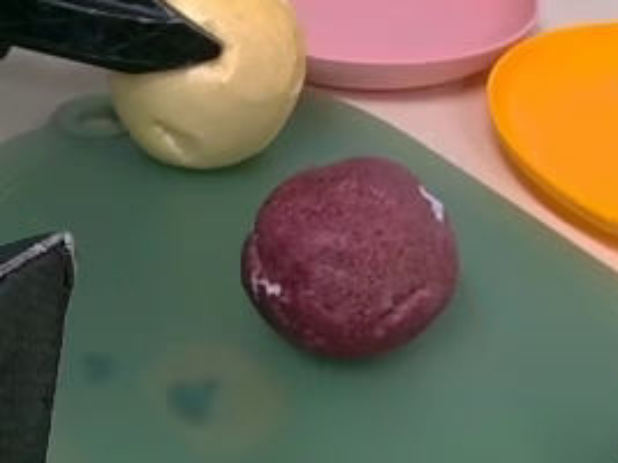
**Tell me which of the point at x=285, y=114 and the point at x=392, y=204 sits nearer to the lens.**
the point at x=392, y=204

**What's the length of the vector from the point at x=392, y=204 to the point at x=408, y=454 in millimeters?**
69 millimetres

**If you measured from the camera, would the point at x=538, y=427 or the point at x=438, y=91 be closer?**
the point at x=538, y=427

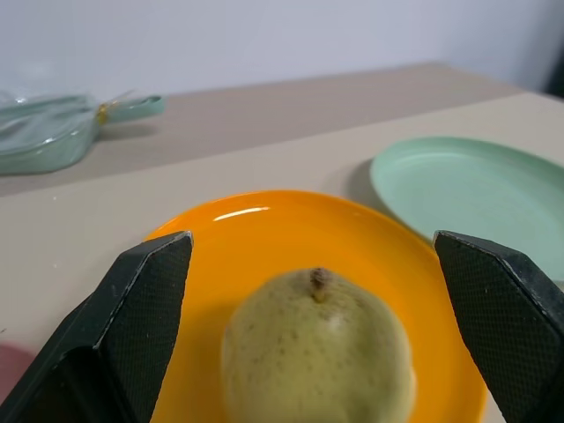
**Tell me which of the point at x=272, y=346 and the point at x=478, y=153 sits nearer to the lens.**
the point at x=272, y=346

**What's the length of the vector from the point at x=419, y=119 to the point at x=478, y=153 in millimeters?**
124 millimetres

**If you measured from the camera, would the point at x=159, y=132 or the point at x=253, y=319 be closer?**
the point at x=253, y=319

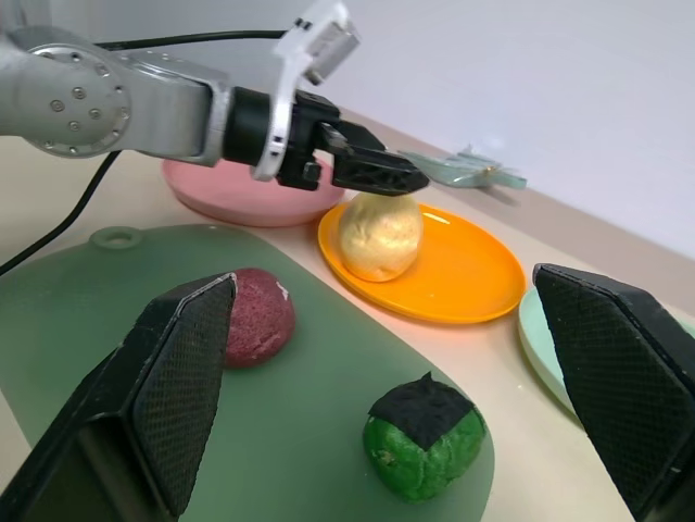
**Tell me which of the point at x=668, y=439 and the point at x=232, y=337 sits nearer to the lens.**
the point at x=668, y=439

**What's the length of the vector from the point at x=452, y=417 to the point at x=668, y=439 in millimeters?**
151 millimetres

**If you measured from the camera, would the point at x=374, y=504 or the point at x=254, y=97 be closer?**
the point at x=374, y=504

